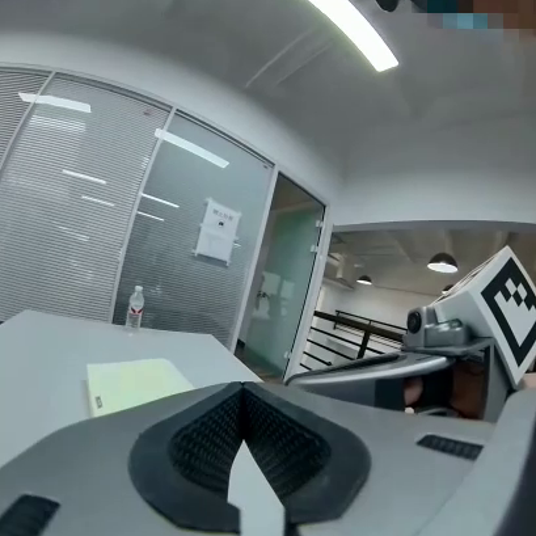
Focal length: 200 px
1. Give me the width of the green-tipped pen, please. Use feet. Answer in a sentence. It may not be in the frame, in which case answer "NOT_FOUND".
NOT_FOUND
